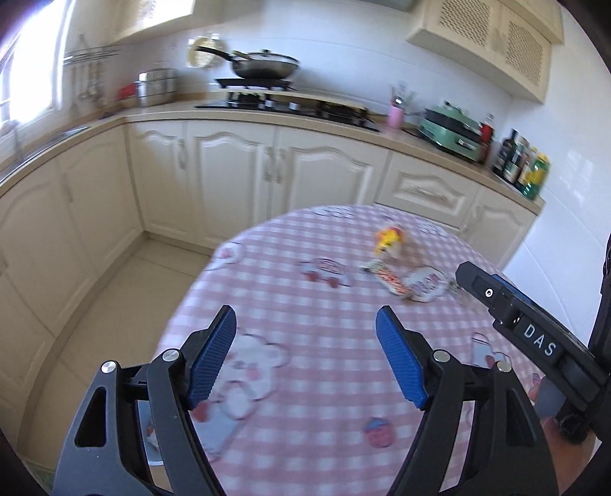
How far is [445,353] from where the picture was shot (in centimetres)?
7.2

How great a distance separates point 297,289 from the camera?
27.1 cm

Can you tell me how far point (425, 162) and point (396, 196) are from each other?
17.7cm

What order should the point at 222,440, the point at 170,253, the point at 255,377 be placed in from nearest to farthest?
1. the point at 222,440
2. the point at 255,377
3. the point at 170,253

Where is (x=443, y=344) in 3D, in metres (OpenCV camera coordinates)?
(0.165, 0.115, 0.231)

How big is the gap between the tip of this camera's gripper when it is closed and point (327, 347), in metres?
0.111

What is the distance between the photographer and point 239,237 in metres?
0.329

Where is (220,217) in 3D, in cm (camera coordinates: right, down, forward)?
(-40.4, -14.9, 106.6)

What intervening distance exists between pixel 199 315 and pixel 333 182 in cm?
74.9

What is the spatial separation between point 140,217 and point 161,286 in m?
0.473

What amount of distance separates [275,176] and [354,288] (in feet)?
2.332

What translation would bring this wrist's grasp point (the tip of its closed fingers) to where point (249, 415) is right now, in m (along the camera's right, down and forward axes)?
(-0.046, 0.103, 0.024)

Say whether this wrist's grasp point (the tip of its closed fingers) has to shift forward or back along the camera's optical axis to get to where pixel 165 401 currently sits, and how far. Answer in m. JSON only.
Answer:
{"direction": "back", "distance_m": 0.081}

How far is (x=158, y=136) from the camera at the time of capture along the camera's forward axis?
0.834 m

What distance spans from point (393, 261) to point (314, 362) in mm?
201

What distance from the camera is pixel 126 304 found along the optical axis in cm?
90.8

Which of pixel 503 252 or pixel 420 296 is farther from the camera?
pixel 503 252

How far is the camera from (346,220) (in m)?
0.398

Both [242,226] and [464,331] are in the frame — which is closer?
[464,331]

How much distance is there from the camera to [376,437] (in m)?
0.149

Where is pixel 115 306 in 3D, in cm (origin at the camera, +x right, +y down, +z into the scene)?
(-95.3, 29.4, 87.7)

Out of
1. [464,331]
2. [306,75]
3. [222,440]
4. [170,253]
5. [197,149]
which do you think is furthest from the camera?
[170,253]

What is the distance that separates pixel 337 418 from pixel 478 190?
95.7 cm

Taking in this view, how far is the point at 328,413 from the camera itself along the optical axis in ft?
0.546

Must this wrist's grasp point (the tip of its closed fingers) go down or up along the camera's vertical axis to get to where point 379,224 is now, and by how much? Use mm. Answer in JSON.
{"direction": "up", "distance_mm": 79}

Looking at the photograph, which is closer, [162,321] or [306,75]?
[162,321]

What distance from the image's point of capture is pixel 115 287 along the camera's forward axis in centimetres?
95.9
